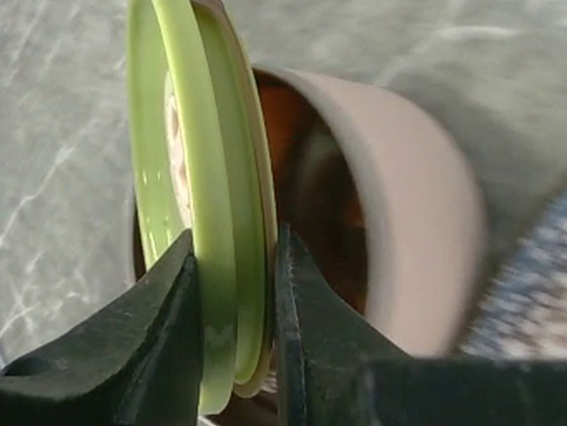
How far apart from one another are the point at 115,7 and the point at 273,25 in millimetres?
135

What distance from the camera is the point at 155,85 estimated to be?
20.0 centimetres

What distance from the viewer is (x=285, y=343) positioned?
87mm

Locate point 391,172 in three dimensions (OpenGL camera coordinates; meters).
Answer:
(0.029, 0.011, -0.175)

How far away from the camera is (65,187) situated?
0.414m

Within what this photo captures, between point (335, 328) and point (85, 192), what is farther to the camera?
point (85, 192)

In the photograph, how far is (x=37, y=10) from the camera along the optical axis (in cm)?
43.8

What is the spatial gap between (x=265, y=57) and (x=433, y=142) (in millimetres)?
108

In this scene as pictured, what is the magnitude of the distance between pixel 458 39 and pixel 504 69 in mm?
20

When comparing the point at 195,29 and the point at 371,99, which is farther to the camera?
the point at 371,99

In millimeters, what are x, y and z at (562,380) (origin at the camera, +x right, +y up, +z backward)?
(14, -8, -34)

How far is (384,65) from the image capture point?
23.8cm

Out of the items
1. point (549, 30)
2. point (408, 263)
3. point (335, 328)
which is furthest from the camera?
point (549, 30)

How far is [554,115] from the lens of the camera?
0.196m

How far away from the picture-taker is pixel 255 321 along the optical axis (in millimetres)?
132

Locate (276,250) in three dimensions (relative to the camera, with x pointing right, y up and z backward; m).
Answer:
(-0.001, -0.007, -0.129)

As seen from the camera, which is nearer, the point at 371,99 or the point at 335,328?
the point at 335,328

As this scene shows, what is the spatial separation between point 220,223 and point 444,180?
9.5 cm

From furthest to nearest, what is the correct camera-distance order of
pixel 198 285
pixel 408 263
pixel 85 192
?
pixel 85 192 → pixel 408 263 → pixel 198 285

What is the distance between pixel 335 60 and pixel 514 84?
0.075m

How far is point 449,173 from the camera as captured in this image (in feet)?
0.649

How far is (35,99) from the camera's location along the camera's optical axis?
1.448ft

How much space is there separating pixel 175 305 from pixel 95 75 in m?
0.316
